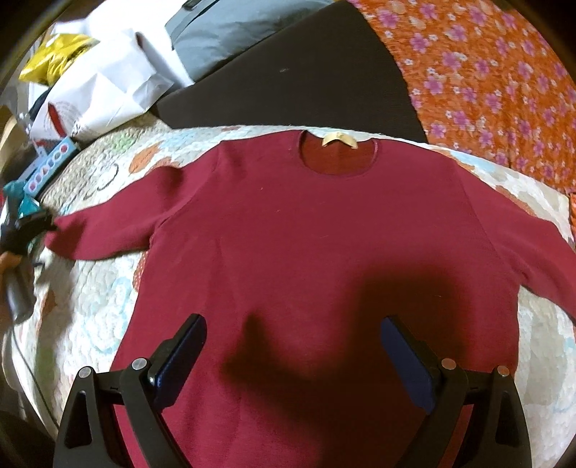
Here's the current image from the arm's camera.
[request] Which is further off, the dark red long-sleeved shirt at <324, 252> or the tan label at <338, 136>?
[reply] the tan label
